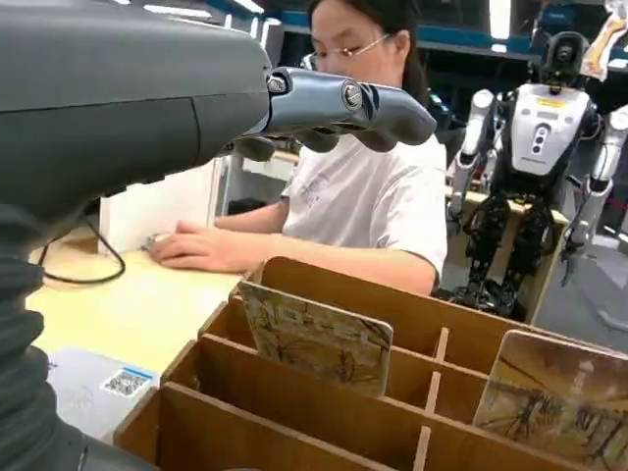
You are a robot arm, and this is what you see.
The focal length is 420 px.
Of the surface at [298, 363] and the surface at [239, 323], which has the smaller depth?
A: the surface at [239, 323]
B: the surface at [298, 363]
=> B
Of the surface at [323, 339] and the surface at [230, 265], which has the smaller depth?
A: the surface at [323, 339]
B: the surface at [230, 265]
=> A
